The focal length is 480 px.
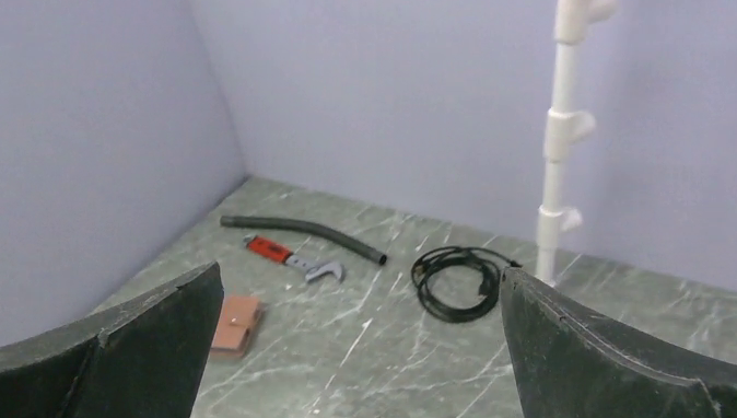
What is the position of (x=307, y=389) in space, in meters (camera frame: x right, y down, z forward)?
(-0.090, 0.268, 0.702)

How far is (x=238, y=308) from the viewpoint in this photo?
0.809 metres

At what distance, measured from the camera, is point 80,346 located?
82 mm

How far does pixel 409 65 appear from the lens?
2.578ft

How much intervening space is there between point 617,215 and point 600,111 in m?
0.182

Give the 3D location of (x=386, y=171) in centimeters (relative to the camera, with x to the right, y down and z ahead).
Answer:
(3.6, -7.5, 95.5)

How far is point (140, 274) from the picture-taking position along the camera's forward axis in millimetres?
967

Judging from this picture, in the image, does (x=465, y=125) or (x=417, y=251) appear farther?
(x=417, y=251)

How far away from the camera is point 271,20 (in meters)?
0.882

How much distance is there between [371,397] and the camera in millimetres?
674

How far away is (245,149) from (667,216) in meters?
0.892

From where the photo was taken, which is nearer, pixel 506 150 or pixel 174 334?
pixel 174 334

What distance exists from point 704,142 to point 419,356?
0.494 metres

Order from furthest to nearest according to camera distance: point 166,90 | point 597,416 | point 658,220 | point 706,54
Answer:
point 166,90, point 658,220, point 706,54, point 597,416

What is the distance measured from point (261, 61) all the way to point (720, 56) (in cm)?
76.0

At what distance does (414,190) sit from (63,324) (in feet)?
2.324

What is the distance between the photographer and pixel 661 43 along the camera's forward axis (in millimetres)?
583

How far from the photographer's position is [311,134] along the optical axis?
1.009 metres

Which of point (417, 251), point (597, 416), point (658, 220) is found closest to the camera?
point (597, 416)

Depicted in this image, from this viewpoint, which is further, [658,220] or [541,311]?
[658,220]

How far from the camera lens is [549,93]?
2.266ft

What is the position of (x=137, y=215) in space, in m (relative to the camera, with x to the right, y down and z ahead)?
(-0.470, 0.012, 0.968)

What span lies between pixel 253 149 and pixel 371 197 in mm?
330
